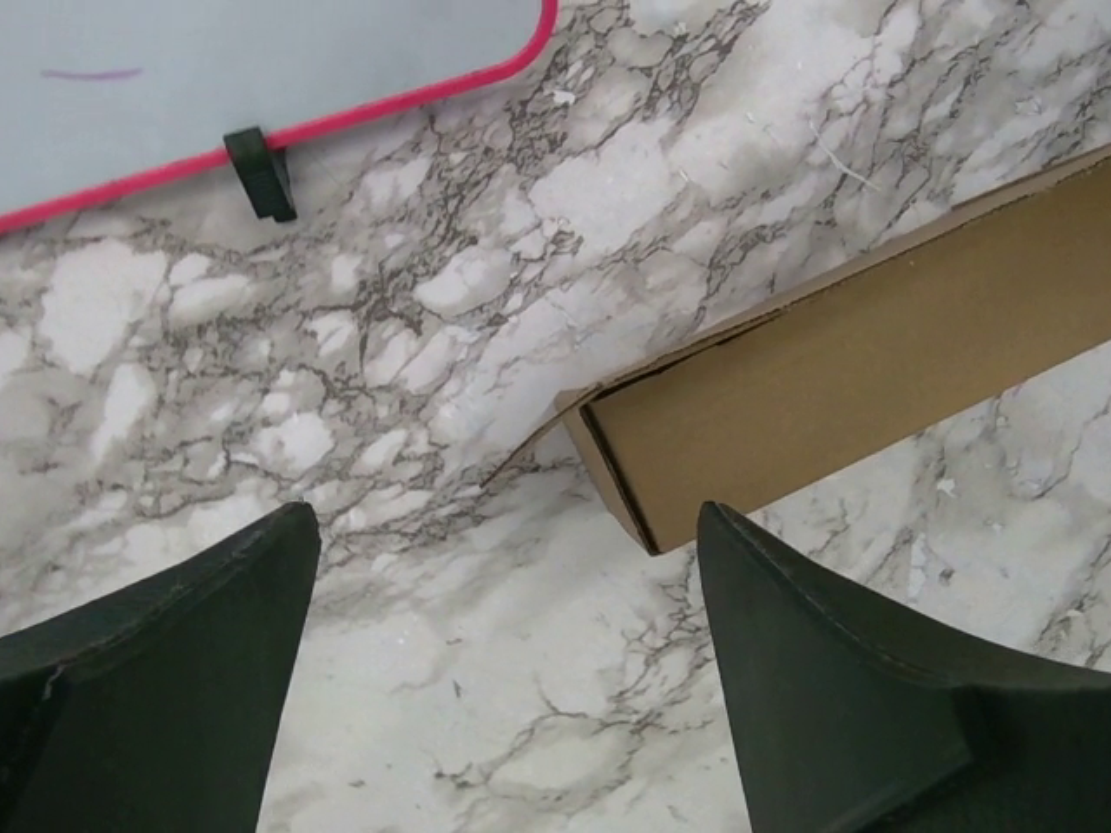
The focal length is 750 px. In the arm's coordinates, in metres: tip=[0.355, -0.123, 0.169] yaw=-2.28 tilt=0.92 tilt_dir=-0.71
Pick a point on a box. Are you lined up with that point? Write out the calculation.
Box: pixel (1052, 264)
Going straight down, the gripper lands at: (516, 489)
Offset right in the image ~ 0.154 m
Offset up in the image ~ 0.068 m
Image right, in the arm's axes = (cos(yaw), sin(yaw)) = (cos(-2.28), sin(-2.28)) = (-0.651, -0.759)
Image up, in the arm's axes = (-sin(yaw), cos(yaw)) = (0.759, -0.651)
Move = offset right * image right + offset up * image up = 0.154 * (-0.651, -0.759) + 0.068 * (0.759, -0.651) = (-0.049, -0.161) m
Target = tip + move = (0.355, -0.123) + (-0.049, -0.161) = (0.306, -0.284) m
Distance to move = sqrt((-0.049)**2 + (-0.161)**2) = 0.168 m
Lined up (within 0.02 m)? 0.168 >= 0.02, so no
